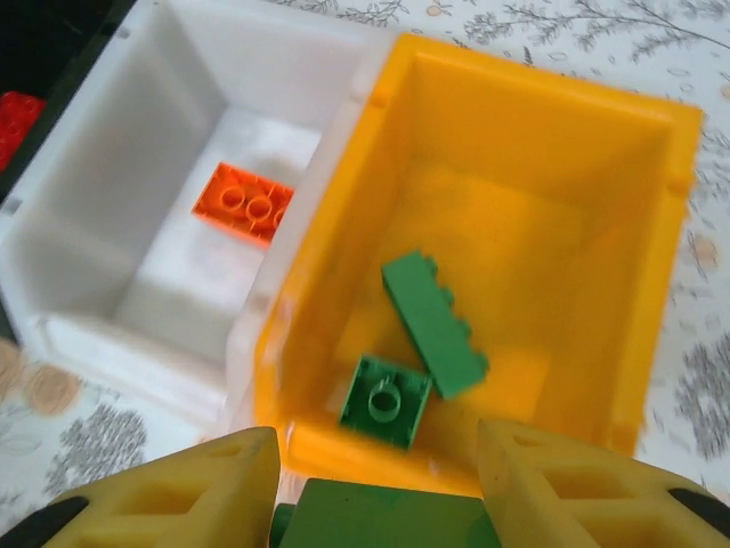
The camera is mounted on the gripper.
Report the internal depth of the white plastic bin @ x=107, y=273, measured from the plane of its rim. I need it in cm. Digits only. 7.6
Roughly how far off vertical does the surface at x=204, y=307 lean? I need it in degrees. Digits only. 89
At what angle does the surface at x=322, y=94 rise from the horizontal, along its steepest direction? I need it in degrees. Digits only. 85
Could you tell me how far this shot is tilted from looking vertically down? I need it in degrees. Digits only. 18
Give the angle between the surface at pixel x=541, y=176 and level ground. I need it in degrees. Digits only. 89
